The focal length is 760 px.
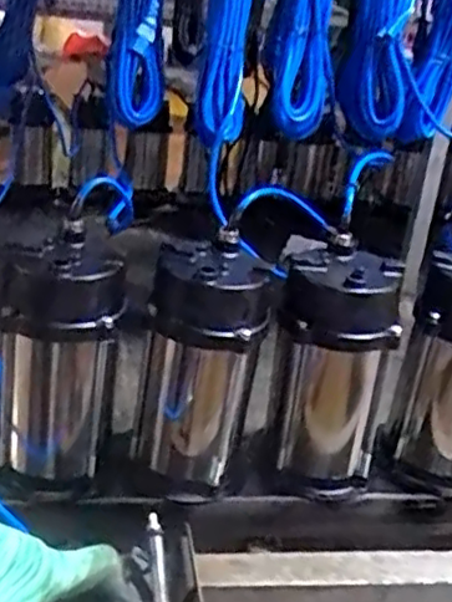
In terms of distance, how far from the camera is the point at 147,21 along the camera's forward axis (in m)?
0.799

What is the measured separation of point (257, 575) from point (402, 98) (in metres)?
0.603

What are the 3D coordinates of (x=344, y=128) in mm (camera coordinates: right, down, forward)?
(185, -271, 1191)

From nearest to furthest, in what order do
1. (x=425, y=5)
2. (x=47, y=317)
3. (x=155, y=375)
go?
(x=47, y=317)
(x=155, y=375)
(x=425, y=5)

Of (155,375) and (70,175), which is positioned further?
(70,175)

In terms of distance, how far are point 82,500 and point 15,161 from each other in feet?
3.058

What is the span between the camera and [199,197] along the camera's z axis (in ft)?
5.349

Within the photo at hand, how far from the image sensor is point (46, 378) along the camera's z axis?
762mm

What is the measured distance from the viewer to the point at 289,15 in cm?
93.4

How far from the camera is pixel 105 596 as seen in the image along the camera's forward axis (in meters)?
0.523

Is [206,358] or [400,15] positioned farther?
[400,15]

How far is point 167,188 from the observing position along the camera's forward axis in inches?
66.05

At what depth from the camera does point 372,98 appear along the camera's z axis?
103.6 cm

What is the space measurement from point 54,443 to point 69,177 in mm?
920

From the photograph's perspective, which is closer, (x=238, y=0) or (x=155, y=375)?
(x=155, y=375)

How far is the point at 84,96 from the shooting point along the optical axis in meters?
1.526

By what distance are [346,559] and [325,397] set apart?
178 mm

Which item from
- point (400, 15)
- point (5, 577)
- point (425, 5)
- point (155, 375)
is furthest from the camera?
point (425, 5)

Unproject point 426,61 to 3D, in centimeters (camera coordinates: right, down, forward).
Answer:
(26.1, -31.3, 99.4)

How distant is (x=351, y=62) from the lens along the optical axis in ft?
3.440

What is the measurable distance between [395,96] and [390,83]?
0.017 metres

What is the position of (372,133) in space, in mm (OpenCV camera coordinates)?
(210, -240, 1090)

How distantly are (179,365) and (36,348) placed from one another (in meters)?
0.145
